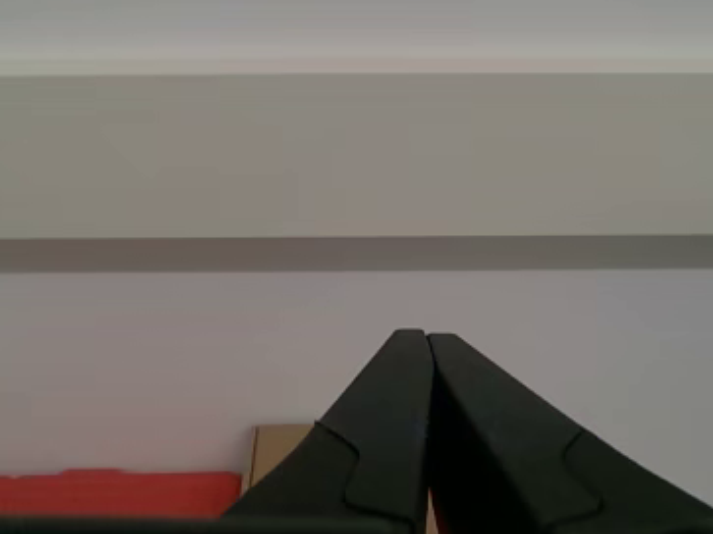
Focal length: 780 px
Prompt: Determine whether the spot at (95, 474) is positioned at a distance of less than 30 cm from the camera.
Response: No.

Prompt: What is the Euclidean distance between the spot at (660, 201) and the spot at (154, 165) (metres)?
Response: 0.286 m.

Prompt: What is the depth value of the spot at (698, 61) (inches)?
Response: 16.4 in.

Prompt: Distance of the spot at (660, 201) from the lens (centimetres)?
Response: 44.3 cm.

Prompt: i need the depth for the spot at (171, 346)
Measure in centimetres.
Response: 50.8 cm.

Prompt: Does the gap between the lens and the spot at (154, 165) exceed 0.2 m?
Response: Yes.

